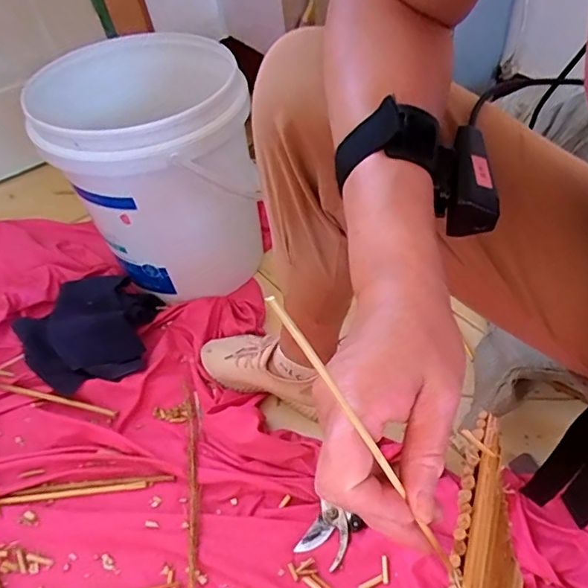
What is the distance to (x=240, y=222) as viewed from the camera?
2.609 ft

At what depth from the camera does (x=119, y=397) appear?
72.8cm

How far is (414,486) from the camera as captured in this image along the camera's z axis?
21.2 centimetres

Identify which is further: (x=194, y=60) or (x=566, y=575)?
(x=194, y=60)

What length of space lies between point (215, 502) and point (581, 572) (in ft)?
1.428

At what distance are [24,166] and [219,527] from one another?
89.9 centimetres

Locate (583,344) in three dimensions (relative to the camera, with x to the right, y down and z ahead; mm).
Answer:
(237, 42, 386)

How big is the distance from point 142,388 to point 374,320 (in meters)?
0.562

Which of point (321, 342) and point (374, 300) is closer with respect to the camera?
point (374, 300)

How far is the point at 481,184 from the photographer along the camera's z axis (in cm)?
31.1

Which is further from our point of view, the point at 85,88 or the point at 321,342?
the point at 85,88

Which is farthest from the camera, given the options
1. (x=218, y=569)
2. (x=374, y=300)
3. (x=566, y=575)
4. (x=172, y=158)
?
(x=172, y=158)

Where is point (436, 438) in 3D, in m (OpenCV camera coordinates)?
(0.065, 0.066, 0.216)

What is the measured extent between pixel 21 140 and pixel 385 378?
3.647 feet

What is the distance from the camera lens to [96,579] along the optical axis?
58.2cm

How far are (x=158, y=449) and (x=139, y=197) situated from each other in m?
0.329

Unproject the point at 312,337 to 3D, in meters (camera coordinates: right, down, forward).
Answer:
(0.023, 0.053, 0.592)

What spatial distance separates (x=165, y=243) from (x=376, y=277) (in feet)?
1.733

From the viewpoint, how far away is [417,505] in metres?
0.208

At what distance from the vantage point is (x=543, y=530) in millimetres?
519

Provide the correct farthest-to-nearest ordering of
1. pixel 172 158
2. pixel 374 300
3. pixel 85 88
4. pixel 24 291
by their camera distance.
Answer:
pixel 24 291 → pixel 85 88 → pixel 172 158 → pixel 374 300

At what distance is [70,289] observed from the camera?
829 mm

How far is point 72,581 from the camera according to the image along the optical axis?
1.912ft
